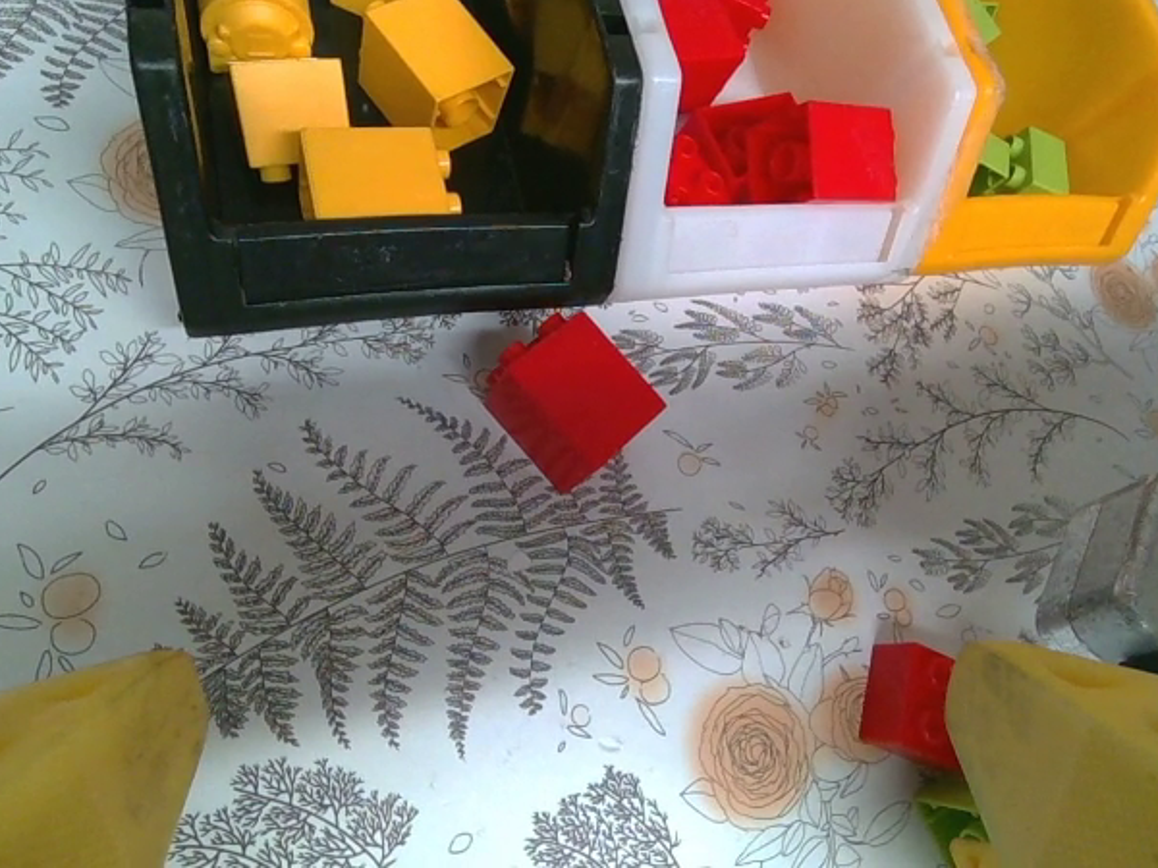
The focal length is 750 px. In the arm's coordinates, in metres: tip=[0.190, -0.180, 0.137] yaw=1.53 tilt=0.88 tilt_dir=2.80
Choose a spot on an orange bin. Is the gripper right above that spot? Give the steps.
Orange bin: pixel (1018, 232)
Spot straight below the gripper: (421, 694)
Offset right in the picture ≈ 0.209 m
Offset up in the picture ≈ 0.161 m
Picture right, in the arm's axes = (cos(yaw), sin(yaw)) = (cos(1.53), sin(1.53)) = (0.041, 0.999)
Picture up, in the arm's axes = (-sin(yaw), cos(yaw)) = (-0.999, 0.041)
Move = offset right × picture right + offset up × picture up = 0.209 × (0.041, 0.999) + 0.161 × (-0.999, 0.041) = (-0.152, 0.215) m
Target = tip + move = (0.190, -0.180) + (-0.152, 0.215) = (0.038, 0.035) m
Length of the move = √((-0.152)² + 0.215²) = 0.263 m
Lined up (within 0.02 m)? 0.263 ≥ 0.02, so no
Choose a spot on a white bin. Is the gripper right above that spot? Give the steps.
White bin: pixel (767, 251)
Spot straight below the gripper: (421, 694)
Offset right in the picture ≈ 0.097 m
Offset up in the picture ≈ 0.132 m
Picture right, in the arm's axes = (cos(yaw), sin(yaw)) = (cos(1.53), sin(1.53)) = (0.041, 0.999)
Picture up, in the arm's axes = (-sin(yaw), cos(yaw)) = (-0.999, 0.041)
Move = offset right × picture right + offset up × picture up = 0.097 × (0.041, 0.999) + 0.132 × (-0.999, 0.041) = (-0.128, 0.102) m
Target = tip + move = (0.190, -0.180) + (-0.128, 0.102) = (0.062, -0.078) m
Length of the move = √((-0.128)² + 0.102²) = 0.164 m
Lined up (within 0.02 m)? 0.164 ≥ 0.02, so no
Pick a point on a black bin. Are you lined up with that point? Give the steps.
Black bin: pixel (381, 261)
Spot straight below the gripper: (421, 694)
Offset right in the picture ≈ -0.022 m
Offset up in the picture ≈ 0.107 m
Picture right, in the arm's axes = (cos(yaw), sin(yaw)) = (cos(1.53), sin(1.53)) = (0.041, 0.999)
Picture up, in the arm's axes = (-sin(yaw), cos(yaw)) = (-0.999, 0.041)
Move = offset right × picture right + offset up × picture up = -0.022 × (0.041, 0.999) + 0.107 × (-0.999, 0.041) = (-0.108, -0.018) m
Target = tip + move = (0.190, -0.180) + (-0.108, -0.018) = (0.082, -0.198) m
Length of the move = √((-0.108)² + (-0.018)²) = 0.109 m
Lined up (within 0.02 m)? 0.109 ≥ 0.02, so no
